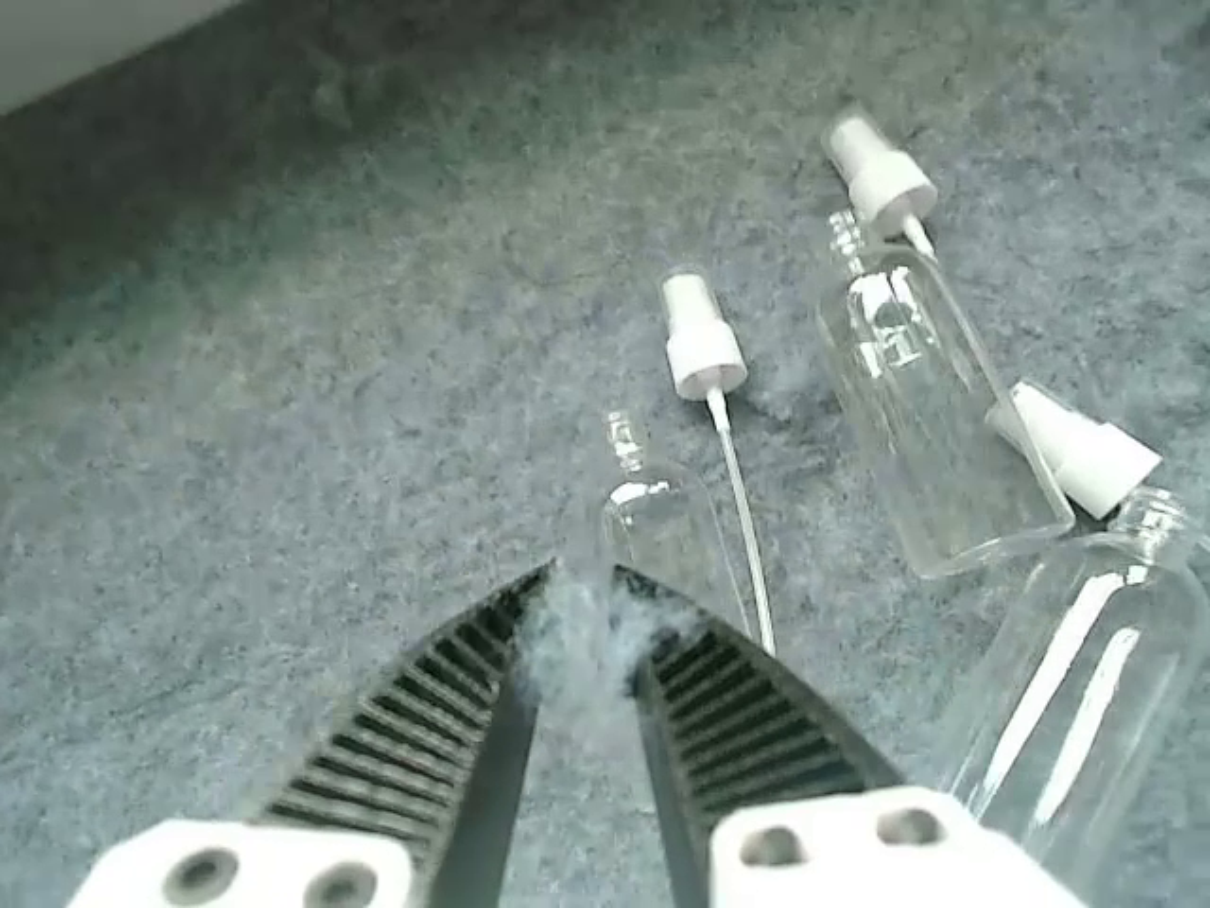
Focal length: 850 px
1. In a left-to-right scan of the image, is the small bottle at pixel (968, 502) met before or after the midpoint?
after
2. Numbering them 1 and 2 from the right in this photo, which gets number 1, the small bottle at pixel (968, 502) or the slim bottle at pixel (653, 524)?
the small bottle
